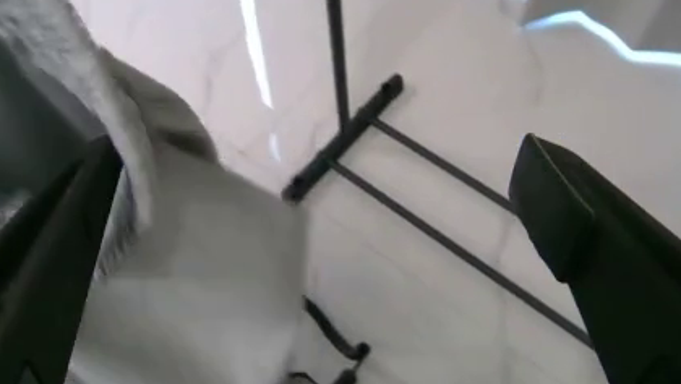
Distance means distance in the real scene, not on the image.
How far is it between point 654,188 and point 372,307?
24.22 inches

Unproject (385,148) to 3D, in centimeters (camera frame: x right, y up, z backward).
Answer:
(9.4, 9.8, -118.4)

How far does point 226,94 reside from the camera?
4.151 ft

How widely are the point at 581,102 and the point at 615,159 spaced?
0.488 feet

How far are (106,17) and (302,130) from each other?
69.9 centimetres

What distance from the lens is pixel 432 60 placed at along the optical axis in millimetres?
1286

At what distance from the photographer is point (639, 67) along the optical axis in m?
1.243

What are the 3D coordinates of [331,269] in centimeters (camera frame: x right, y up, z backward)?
(-2.2, -15.6, -107.0)

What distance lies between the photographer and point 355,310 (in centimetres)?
103.6

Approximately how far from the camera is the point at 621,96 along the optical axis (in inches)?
47.91

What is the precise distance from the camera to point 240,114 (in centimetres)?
123.9

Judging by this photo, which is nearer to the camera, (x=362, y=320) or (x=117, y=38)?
(x=362, y=320)

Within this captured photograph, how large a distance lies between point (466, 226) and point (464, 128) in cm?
23.5

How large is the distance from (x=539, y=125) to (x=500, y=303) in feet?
1.345

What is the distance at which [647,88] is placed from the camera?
122.0 centimetres

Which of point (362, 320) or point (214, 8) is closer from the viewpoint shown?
point (362, 320)

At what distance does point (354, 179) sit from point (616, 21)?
698 millimetres

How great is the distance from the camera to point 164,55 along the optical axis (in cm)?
132.8

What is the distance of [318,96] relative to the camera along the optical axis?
1.252 meters

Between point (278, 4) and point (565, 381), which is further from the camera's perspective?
point (278, 4)

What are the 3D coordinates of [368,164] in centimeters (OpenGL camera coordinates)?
(5.7, 6.1, -116.8)
